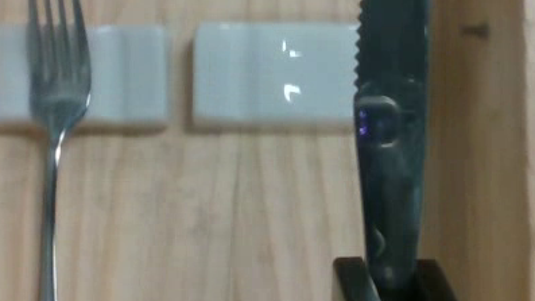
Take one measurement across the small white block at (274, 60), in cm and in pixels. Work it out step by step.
Actual span: about 4.6 cm
Edges: (274, 23), (274, 126)
Span in the image = 126 - 23 = 103 px
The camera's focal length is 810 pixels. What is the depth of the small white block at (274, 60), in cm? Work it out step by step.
Distance = focal length * actual span / span in the image = 810 * 4.6 / 103 = 36.2 cm
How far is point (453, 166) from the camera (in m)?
0.360
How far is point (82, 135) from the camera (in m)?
0.367
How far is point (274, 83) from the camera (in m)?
0.365
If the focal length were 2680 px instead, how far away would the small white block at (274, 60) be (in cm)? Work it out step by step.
Distance = focal length * actual span / span in the image = 2680 * 4.6 / 103 = 119.7 cm
